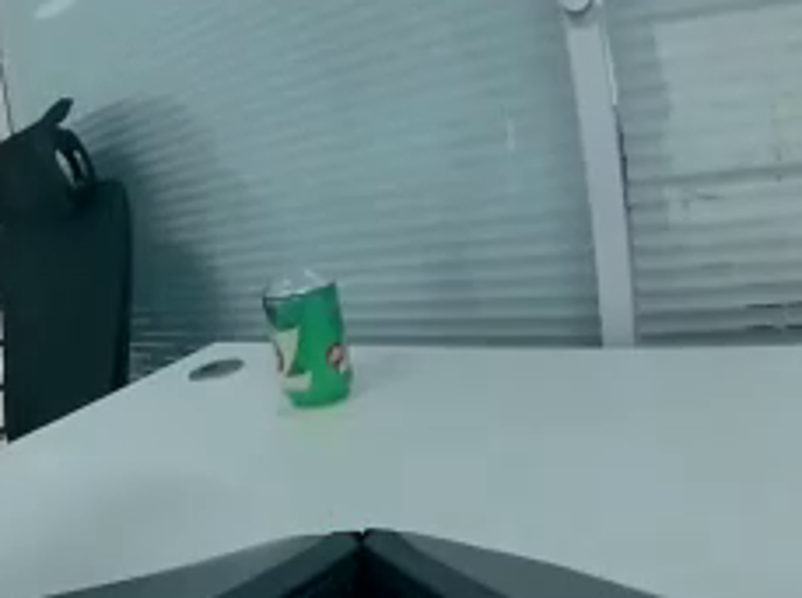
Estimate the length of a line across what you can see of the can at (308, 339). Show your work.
True span ≈ 10.8 cm
Edges: (298, 282), (320, 402)
Span in the image = √((320 − 298)² + (402 − 282)²) = 122 px
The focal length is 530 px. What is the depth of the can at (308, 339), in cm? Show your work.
Depth = focal length × true span ÷ span in the image = 530 × 10.8 ÷ 122 = 46.9 cm
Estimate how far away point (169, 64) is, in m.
0.733
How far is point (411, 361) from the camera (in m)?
0.532
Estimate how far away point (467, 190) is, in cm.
57.1
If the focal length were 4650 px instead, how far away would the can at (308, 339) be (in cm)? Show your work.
Depth = focal length × true span ÷ span in the image = 4650 × 10.8 ÷ 122 = 411.6 cm
